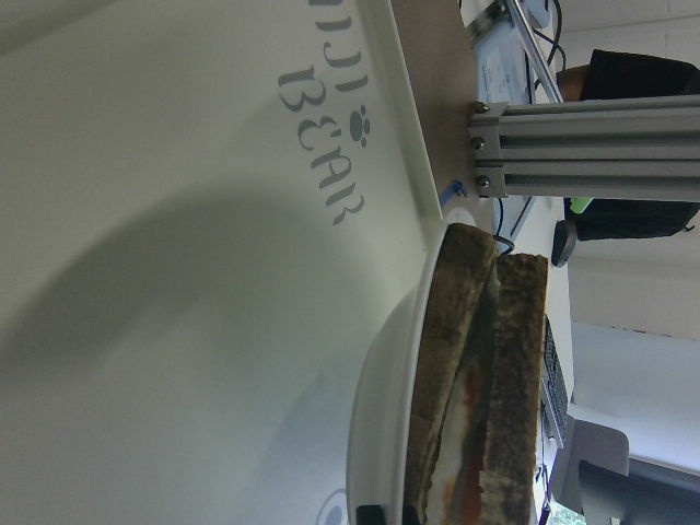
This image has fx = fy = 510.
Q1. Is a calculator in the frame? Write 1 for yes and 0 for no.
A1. 0

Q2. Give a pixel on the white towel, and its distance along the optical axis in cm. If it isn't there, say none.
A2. none

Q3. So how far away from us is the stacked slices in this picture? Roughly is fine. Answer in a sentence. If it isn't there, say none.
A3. From the lens, the stacked slices are about 16 cm away.

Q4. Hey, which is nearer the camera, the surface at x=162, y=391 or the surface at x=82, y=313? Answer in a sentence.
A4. Checking the surface at x=162, y=391 against the surface at x=82, y=313, the one with less depth is the surface at x=82, y=313.

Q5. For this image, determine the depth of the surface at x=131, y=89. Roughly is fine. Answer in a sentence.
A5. Looking through the camera, the surface at x=131, y=89 is about 15 cm away.

